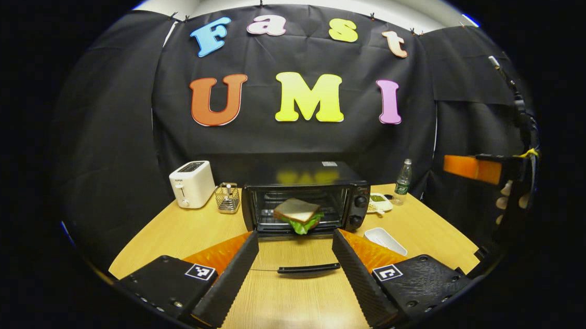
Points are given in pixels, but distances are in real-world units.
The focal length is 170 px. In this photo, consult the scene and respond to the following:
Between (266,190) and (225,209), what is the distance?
0.262 meters

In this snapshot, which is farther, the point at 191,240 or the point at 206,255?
the point at 191,240

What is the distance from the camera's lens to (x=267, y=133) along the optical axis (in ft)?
2.517

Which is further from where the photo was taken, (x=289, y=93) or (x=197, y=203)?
(x=289, y=93)

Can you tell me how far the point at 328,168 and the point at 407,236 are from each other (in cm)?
36.7

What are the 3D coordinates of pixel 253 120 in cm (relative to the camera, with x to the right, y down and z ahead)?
(-18.8, -23.9, 74.8)

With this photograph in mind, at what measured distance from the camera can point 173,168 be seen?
2.535 feet

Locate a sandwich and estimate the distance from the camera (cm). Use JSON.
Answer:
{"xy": [297, 213], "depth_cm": 42.8}

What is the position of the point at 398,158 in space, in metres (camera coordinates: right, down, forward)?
(0.622, -0.043, 0.836)

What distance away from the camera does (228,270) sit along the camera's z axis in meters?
0.076

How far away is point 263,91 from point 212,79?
0.291 metres

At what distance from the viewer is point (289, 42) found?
2.128 feet

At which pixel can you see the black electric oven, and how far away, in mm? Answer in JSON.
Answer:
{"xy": [306, 183], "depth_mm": 398}

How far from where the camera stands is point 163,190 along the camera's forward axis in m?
0.754

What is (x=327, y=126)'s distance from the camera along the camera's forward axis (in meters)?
0.779

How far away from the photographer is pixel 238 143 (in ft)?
2.505

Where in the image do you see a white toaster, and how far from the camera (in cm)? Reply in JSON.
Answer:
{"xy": [191, 183], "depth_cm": 51.0}

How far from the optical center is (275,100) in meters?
0.737

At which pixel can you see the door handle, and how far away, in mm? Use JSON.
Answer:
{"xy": [309, 268], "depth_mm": 294}

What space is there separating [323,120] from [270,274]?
749 mm

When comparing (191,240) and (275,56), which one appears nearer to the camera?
(191,240)

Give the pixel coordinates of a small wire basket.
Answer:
(226, 197)
